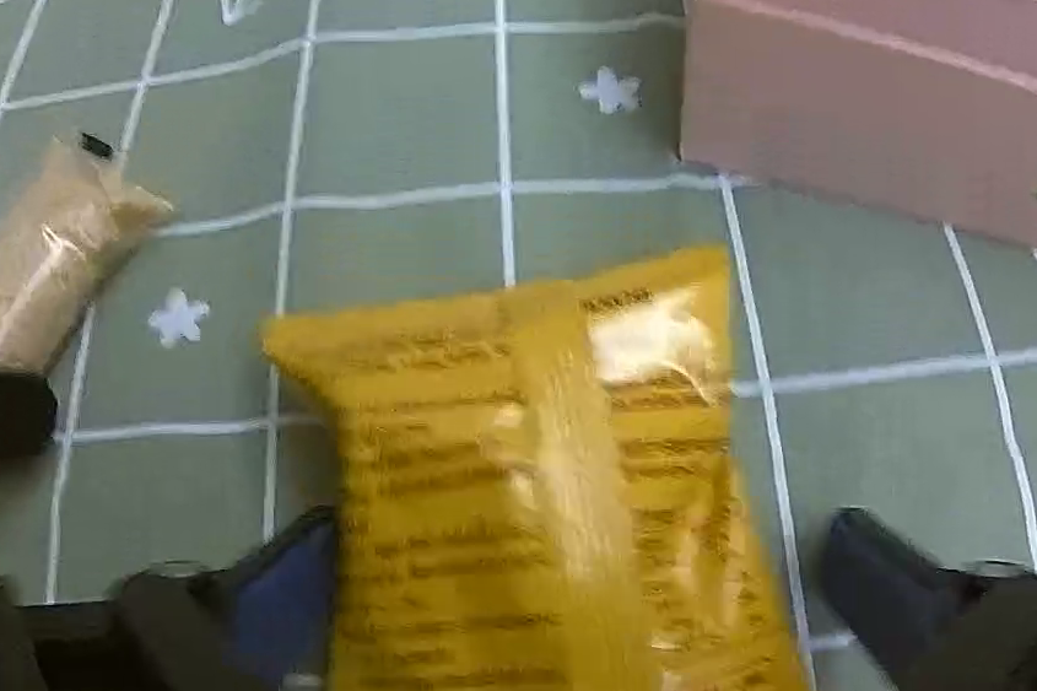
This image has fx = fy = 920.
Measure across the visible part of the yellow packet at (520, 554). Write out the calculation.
Actual size ≈ 5.8 cm
Edges: (340, 586), (748, 516)
Size in the image = √((748 − 340)² + (586 − 516)²) = 414 px
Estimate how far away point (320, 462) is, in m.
0.165
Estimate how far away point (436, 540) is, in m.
0.119
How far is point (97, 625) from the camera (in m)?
0.079
